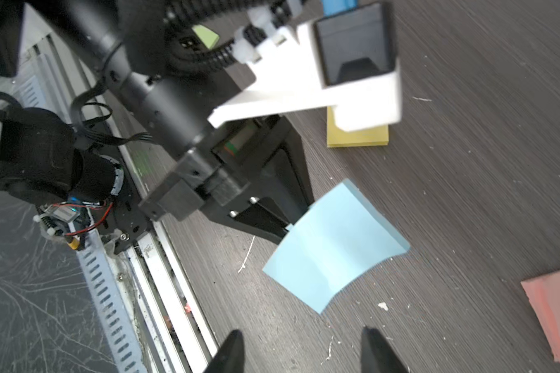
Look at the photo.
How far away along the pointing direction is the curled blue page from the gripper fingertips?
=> 2.6 in
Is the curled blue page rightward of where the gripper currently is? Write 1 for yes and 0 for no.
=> 1
